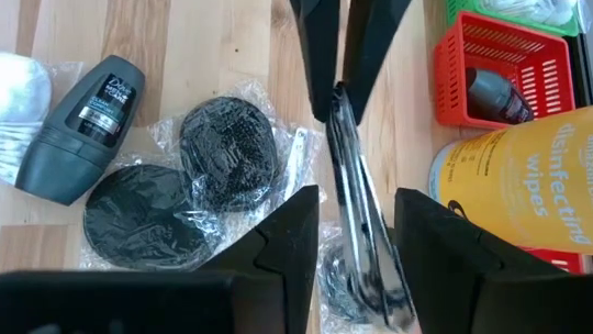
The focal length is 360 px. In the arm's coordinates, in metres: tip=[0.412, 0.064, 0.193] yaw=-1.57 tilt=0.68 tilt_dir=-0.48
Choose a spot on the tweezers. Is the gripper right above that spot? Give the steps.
Tweezers: pixel (357, 191)
Going straight down, the gripper lands at: (358, 199)
Offset right in the picture ≈ -0.001 m
Offset up in the picture ≈ 0.003 m
Picture right, in the arm's axes = (cos(yaw), sin(yaw)) = (cos(-1.57), sin(-1.57)) = (0.001, -1.000)
Picture up, in the arm's axes = (-sin(yaw), cos(yaw)) = (1.000, 0.001)
Move = offset right · picture right + offset up · picture up = -0.001 · (0.001, -1.000) + 0.003 · (1.000, 0.001) = (0.003, 0.001) m
New position = tip + move = (0.412, 0.064) + (0.003, 0.001) = (0.415, 0.065) m
Distance to move = √(0.003² + 0.001²) = 0.003 m
Lined up (within 0.02 m)? 0.003 < 0.02, so yes
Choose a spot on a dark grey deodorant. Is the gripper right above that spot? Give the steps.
Dark grey deodorant: pixel (81, 131)
Going straight down, the gripper lands at: (358, 199)
Offset right in the picture ≈ -0.118 m
Offset up in the picture ≈ 0.050 m
Picture right, in the arm's axes = (cos(yaw), sin(yaw)) = (cos(-1.57), sin(-1.57)) = (0.001, -1.000)
Picture up, in the arm's axes = (-sin(yaw), cos(yaw)) = (1.000, 0.001)
Move = offset right · picture right + offset up · picture up = -0.118 · (0.001, -1.000) + 0.050 · (1.000, 0.001) = (0.050, 0.118) m
New position = tip + move = (0.412, 0.064) + (0.050, 0.118) = (0.462, 0.182) m
Distance to move = √(0.050² + 0.118²) = 0.128 m
Lined up (within 0.02 m)? 0.128 ≥ 0.02, so no
